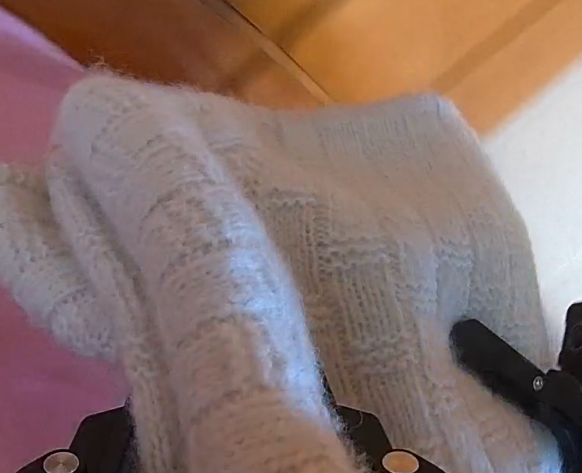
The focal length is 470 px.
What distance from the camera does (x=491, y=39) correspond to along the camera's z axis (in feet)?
2.515

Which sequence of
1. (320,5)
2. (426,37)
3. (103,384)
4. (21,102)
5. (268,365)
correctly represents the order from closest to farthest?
(268,365) < (103,384) < (21,102) < (320,5) < (426,37)

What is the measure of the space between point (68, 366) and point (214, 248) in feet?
0.498

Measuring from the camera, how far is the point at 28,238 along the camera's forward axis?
4.29 inches

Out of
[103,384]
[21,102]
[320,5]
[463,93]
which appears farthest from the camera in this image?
[463,93]

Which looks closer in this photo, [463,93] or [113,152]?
[113,152]

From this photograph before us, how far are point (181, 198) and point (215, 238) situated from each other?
0.44 inches

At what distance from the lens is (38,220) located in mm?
112

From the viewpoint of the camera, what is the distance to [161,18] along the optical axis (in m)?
0.430

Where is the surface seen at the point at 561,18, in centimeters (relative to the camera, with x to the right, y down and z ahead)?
(59.0, -46.2, 81.2)

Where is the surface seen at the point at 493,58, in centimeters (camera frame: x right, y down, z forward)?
(40.8, -34.8, 82.8)

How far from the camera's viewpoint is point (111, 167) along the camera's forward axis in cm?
9.8

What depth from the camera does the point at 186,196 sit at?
0.094 meters

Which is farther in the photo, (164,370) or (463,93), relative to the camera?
(463,93)

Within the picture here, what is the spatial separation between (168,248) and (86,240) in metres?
0.023

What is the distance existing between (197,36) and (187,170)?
1.426 ft

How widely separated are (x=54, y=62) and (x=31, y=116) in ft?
0.316

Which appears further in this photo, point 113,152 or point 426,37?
point 426,37

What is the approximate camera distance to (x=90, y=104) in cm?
10.3

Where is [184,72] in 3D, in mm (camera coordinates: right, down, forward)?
(-118, -188, 507)

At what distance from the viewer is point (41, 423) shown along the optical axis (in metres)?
0.167

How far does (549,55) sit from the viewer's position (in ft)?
3.028

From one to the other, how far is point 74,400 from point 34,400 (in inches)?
0.84
